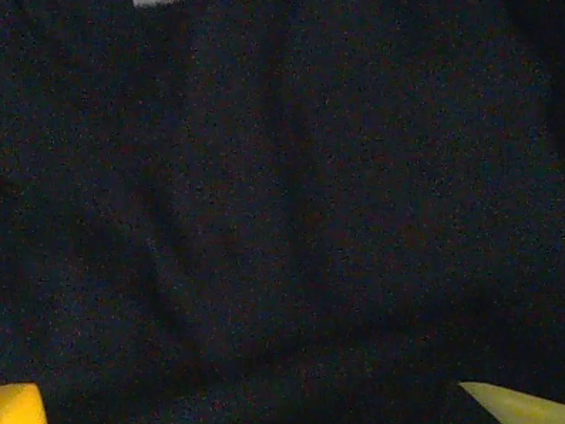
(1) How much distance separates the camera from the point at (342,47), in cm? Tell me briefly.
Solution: Estimated at 24 centimetres.
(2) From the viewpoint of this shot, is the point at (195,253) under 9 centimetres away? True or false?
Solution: False
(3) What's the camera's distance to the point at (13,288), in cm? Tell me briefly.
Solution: 22 centimetres, roughly.
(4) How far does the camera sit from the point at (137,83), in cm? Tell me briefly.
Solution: 24 centimetres, roughly.
